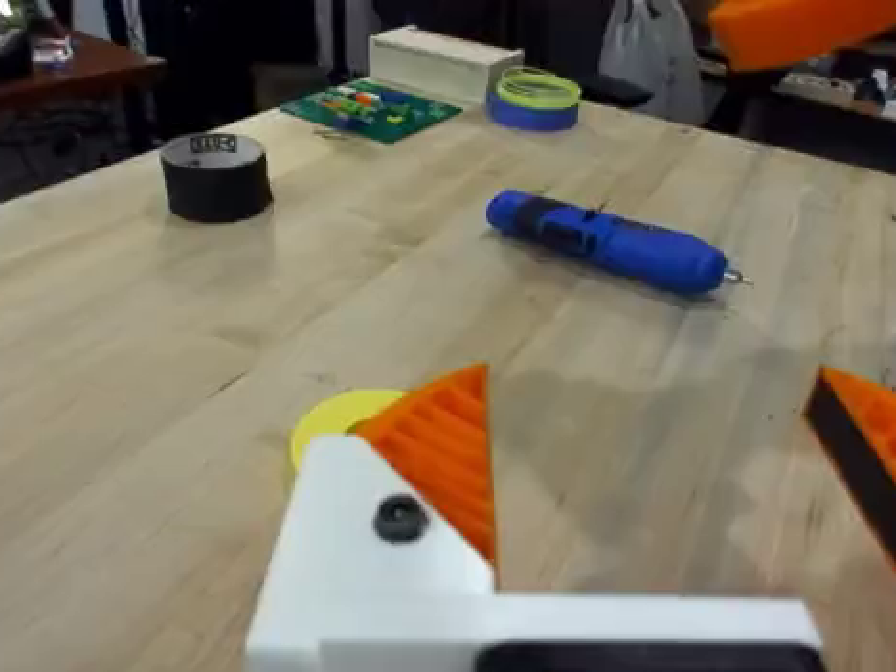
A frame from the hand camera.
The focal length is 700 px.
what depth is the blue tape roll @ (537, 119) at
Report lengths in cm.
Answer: 84.1 centimeters.
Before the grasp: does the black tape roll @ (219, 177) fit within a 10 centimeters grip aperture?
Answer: Yes.
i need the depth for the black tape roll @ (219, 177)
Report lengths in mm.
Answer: 562 millimeters.
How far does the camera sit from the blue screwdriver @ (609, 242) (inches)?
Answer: 22.0 inches.
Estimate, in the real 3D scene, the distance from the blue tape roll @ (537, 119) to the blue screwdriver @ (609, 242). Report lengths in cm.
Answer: 34.4 centimeters.
